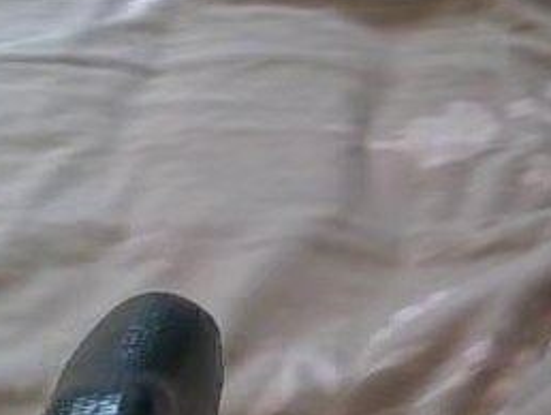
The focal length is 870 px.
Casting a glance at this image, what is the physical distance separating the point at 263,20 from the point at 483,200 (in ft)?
0.660

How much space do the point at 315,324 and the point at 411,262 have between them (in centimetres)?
6.5

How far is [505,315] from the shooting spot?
40.3cm

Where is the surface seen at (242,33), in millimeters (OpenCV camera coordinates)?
(-20, -111, 567)

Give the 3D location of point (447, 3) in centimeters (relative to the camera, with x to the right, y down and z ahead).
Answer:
(11.8, -13.9, 58.8)

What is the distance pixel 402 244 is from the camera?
44.4cm

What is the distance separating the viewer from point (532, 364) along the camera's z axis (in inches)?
15.16

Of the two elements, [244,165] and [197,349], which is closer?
[197,349]

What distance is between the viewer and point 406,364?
15.20 inches

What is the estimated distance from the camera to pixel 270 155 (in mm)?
491

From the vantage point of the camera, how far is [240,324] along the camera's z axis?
40.5 cm

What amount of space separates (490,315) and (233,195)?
0.499 feet

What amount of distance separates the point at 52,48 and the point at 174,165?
5.14 inches

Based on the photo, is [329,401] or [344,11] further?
[344,11]

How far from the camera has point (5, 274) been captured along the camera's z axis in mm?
428

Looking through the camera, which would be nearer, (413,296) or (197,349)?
(197,349)

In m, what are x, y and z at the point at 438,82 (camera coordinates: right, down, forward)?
(0.103, -0.078, 0.536)

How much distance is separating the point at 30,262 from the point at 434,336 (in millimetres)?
202

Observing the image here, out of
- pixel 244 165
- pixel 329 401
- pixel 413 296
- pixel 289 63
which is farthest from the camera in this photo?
pixel 289 63

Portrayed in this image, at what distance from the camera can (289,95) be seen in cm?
52.6

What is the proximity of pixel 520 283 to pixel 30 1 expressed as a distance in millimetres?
368

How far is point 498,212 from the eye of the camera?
458 mm

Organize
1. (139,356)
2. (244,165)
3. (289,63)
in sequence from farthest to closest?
1. (289,63)
2. (244,165)
3. (139,356)
